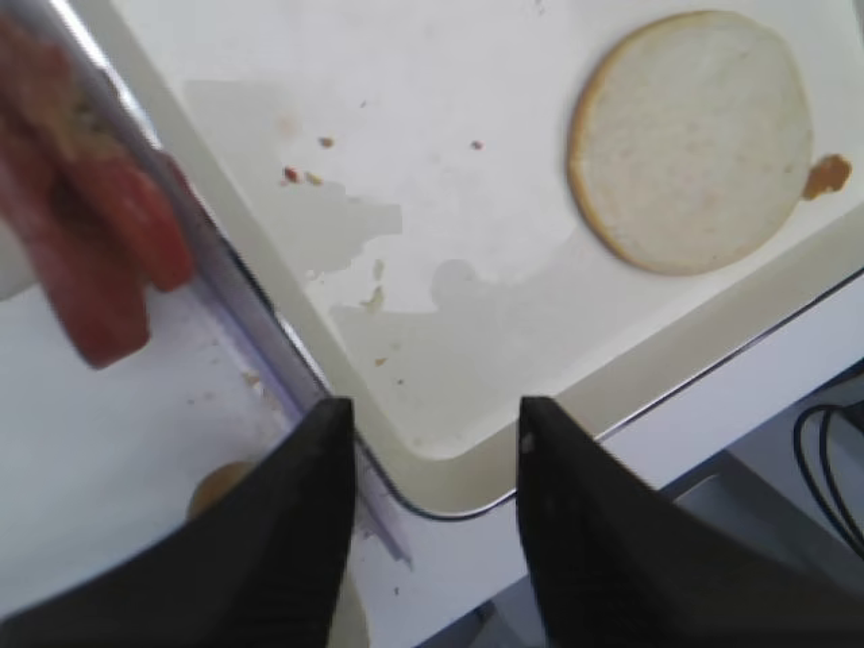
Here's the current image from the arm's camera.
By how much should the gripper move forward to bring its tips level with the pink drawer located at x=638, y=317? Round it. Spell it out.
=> not visible
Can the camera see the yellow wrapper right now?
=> no
